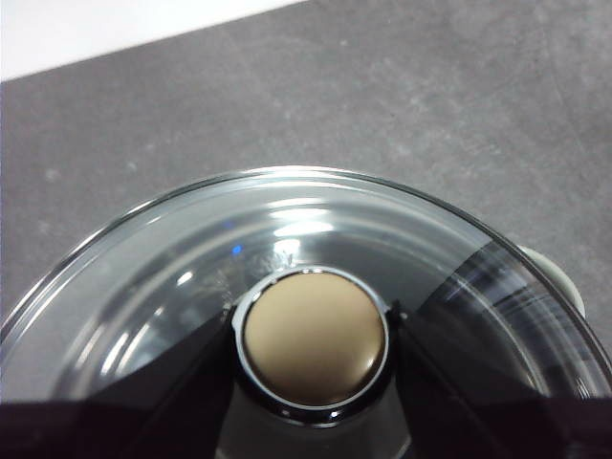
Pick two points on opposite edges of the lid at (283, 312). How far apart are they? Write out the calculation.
Real span ≈ 19.6 cm
Opposite edges: (13, 312), (576, 312)
Apparent span = 576 − 13 = 563 px
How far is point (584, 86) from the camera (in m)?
0.53
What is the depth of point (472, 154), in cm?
47.0
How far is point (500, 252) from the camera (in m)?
0.17
